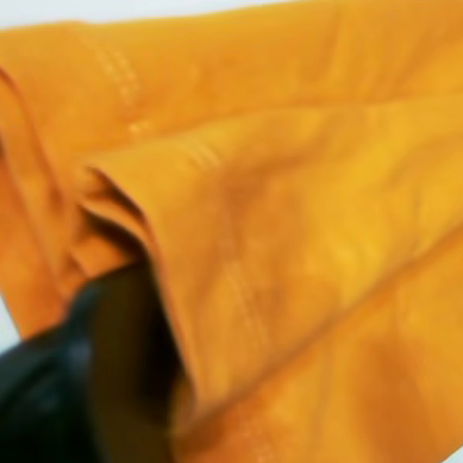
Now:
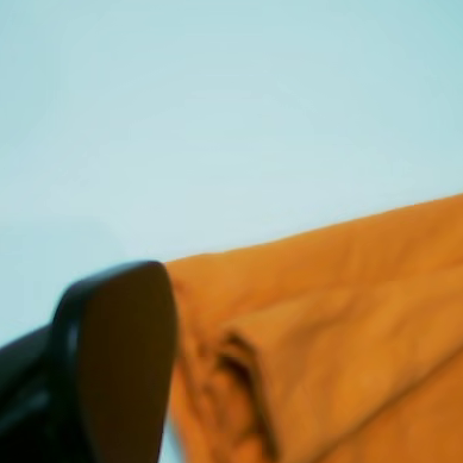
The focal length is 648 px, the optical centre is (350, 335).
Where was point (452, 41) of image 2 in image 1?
out of view
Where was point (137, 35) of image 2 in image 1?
out of view
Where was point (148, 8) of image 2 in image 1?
out of view
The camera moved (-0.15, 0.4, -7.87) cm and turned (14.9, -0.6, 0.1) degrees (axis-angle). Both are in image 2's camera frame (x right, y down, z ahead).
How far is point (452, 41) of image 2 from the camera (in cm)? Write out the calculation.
Match in image 1: out of view, so can't triangulate
Depth by eye ~ 38.8 cm
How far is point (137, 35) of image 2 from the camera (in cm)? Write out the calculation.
Match in image 1: out of view, so can't triangulate
Depth by eye ~ 26.0 cm
